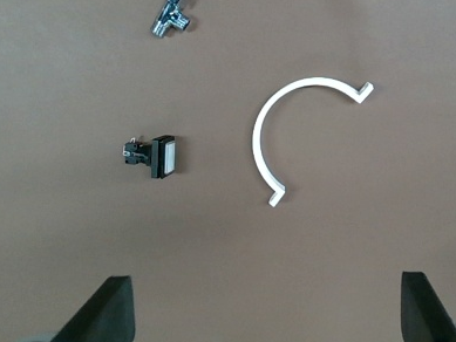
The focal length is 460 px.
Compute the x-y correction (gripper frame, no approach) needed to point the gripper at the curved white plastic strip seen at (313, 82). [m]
0.029 m to the right, 0.063 m up

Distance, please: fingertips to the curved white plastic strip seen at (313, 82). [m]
about 0.424 m

